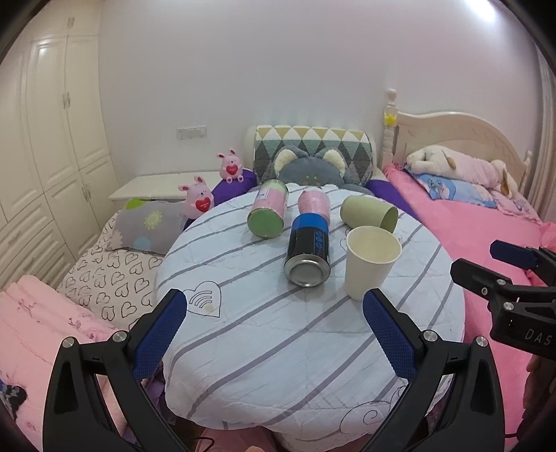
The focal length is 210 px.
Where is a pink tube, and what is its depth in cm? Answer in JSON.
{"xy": [313, 203], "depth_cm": 39.4}
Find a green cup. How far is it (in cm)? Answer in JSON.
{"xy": [369, 212], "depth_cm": 35.8}
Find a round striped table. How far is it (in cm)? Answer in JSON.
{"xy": [295, 344], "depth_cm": 22.2}
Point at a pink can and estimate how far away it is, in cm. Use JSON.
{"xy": [269, 212], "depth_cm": 36.9}
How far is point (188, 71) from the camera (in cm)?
104.7
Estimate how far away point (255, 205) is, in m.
0.384
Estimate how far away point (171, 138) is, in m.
1.348
